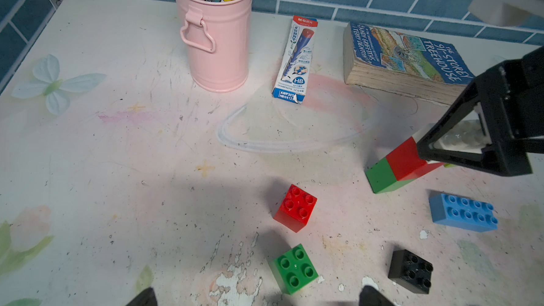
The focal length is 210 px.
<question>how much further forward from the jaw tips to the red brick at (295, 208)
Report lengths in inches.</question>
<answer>4.6 in</answer>
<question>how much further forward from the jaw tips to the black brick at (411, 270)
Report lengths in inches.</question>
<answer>3.5 in</answer>
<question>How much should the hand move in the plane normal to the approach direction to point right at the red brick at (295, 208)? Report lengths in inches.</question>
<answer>right: 1.6 in and down: 1.7 in</answer>
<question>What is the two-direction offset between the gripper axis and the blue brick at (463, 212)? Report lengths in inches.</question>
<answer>right: 9.9 in and down: 2.6 in</answer>
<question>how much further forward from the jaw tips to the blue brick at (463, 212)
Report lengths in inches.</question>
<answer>5.6 in</answer>
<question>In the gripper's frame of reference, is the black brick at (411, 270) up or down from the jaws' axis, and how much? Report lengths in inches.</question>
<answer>down: 3.8 in</answer>
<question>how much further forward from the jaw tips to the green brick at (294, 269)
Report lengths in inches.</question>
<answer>2.9 in</answer>
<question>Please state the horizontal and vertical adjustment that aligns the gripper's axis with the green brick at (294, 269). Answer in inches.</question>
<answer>right: 1.3 in and down: 3.0 in</answer>
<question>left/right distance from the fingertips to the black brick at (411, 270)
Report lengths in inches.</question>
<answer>right: 6.4 in</answer>
